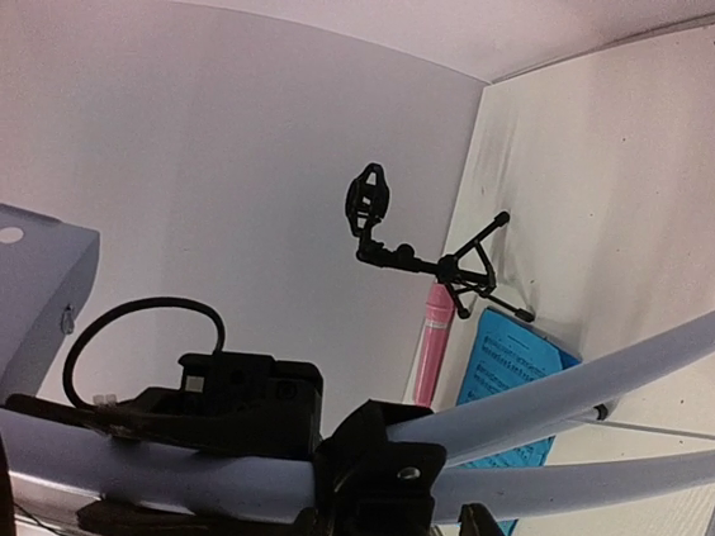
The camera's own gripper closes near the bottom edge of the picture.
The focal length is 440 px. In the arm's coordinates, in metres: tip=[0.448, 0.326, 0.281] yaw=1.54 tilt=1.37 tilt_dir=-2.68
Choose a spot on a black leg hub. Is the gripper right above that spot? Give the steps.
Black leg hub: at (380, 494)
Going straight down, the gripper lands at: (416, 527)
Gap right in the picture ≈ -0.003 m
Gap up in the picture ≈ 0.009 m
Picture right, in the arm's axes = (cos(yaw), sin(yaw)) = (cos(1.54), sin(1.54)) = (0.031, 1.000)
Picture up, in the arm's axes = (-sin(yaw), cos(yaw)) = (-1.000, 0.031)
Move = gap right × picture right + gap up × picture up = -0.003 × (0.031, 1.000) + 0.009 × (-1.000, 0.031) = (-0.009, -0.003) m
Target = tip + move = (0.448, 0.326) + (-0.009, -0.003) = (0.439, 0.323) m
Distance to move = √((-0.009)² + (-0.003)²) = 0.009 m
Lined up (within 0.02 m)? 0.009 < 0.02, so yes
